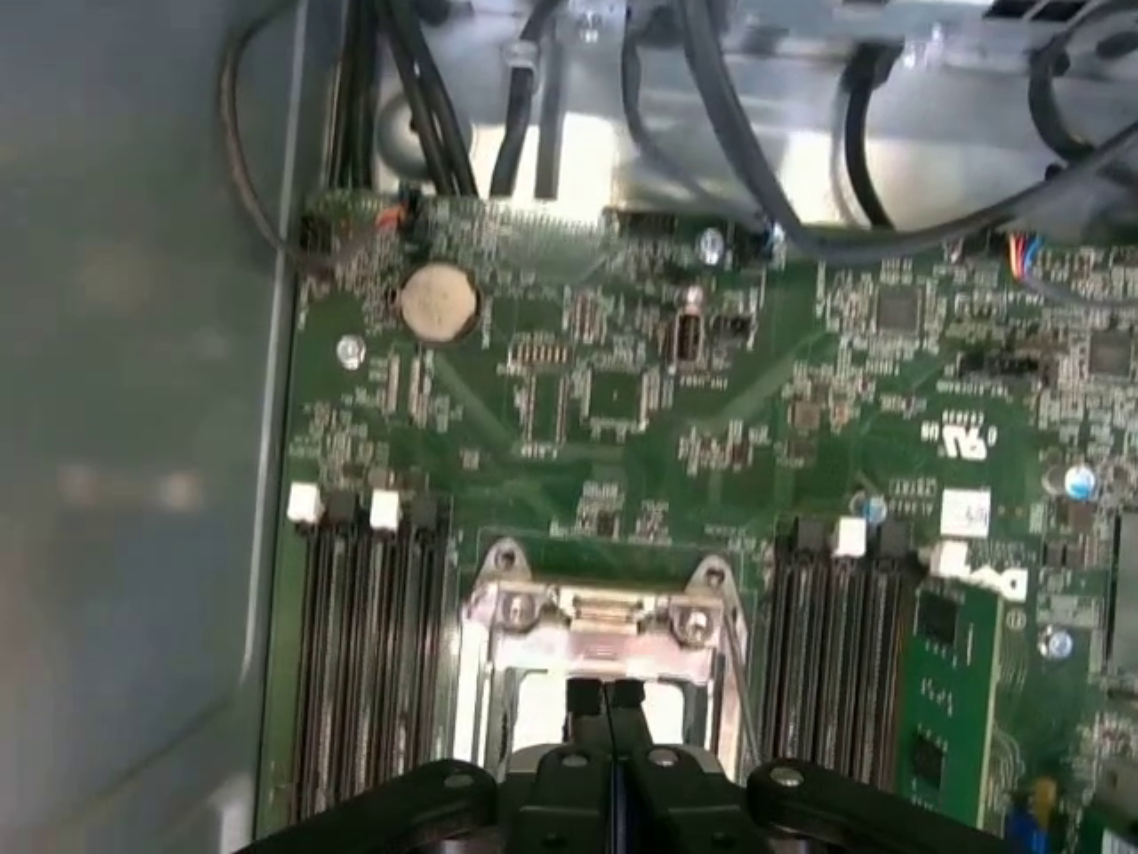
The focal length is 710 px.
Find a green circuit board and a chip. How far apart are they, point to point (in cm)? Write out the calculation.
Green circuit board: pixel (658, 390), depth ≈ 18.9 cm
Chip: pixel (898, 303), depth ≈ 18.9 cm
Offset across the image ≈ 6.9 cm
Depth offset = 18.9 - 18.9 = 0.0 cm
Total distance = sqrt(offset across the image^2 + depth offset^2) = sqrt(6.9^2 + 0.0^2) = 6.9 cm
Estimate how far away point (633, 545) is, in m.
0.19
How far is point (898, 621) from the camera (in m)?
0.18
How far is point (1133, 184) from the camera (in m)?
0.19
